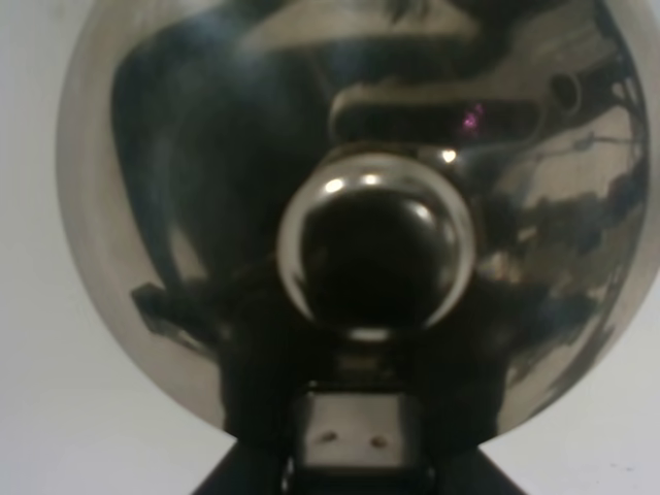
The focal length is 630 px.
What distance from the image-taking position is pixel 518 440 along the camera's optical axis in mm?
311

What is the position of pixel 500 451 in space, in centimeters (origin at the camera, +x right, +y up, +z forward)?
(8.8, -10.6, 32.3)

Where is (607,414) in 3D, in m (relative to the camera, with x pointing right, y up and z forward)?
(0.115, -0.070, 0.262)

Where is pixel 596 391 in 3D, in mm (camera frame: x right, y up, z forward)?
(109, -60, 259)

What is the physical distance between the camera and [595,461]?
0.935 ft

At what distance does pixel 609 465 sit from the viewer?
0.280 metres

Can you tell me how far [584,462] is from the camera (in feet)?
0.952

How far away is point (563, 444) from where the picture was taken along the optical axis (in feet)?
0.959

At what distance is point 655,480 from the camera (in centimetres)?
26.8

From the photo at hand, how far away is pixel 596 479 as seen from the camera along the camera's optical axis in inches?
11.49

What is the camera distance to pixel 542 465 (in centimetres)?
31.1

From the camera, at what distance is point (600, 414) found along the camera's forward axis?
0.265 m
